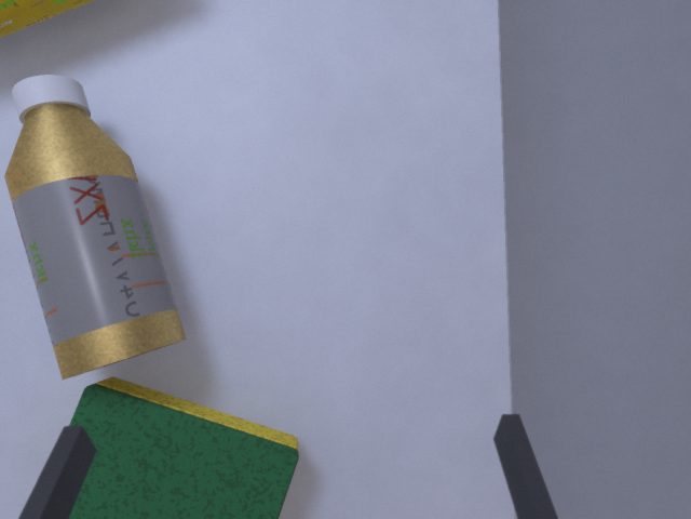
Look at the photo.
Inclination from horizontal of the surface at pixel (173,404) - 89 degrees
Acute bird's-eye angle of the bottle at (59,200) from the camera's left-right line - 72 degrees
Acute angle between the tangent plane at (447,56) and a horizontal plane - 0 degrees
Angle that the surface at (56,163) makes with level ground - 8 degrees
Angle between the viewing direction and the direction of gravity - 9 degrees
